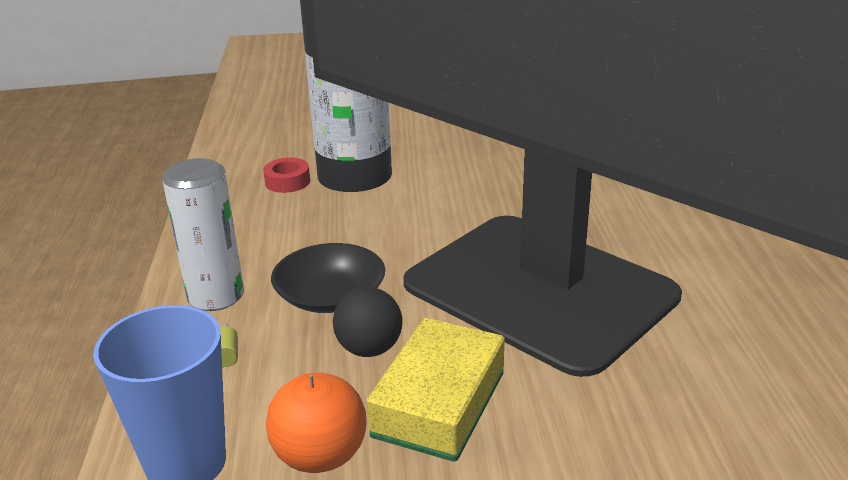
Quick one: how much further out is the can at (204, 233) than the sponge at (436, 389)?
Around 0.110m
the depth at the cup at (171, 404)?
Around 0.561m
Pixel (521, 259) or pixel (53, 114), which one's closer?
Pixel (521, 259)
